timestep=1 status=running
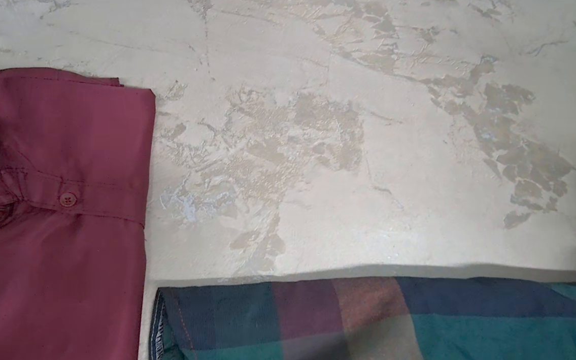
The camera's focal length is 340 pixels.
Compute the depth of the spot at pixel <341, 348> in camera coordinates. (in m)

0.262 m

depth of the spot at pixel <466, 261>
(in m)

0.346 m

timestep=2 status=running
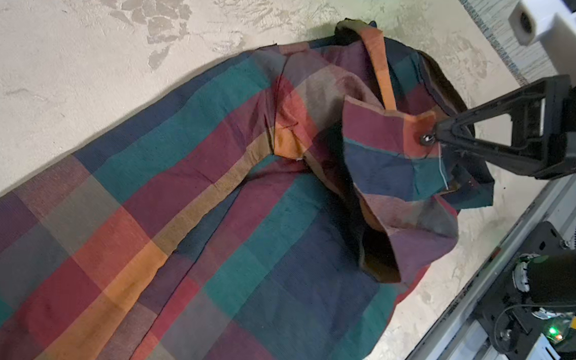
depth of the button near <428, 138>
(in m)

0.359 m

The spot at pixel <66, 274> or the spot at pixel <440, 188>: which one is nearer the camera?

the spot at pixel <66, 274>

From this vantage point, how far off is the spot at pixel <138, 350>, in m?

0.222 m

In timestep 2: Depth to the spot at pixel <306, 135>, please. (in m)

0.345 m

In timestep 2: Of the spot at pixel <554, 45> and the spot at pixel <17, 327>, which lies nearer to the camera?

the spot at pixel <17, 327>

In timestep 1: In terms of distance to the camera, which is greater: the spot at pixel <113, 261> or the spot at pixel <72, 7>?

the spot at pixel <72, 7>

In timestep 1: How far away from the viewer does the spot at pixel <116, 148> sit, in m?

0.267 m

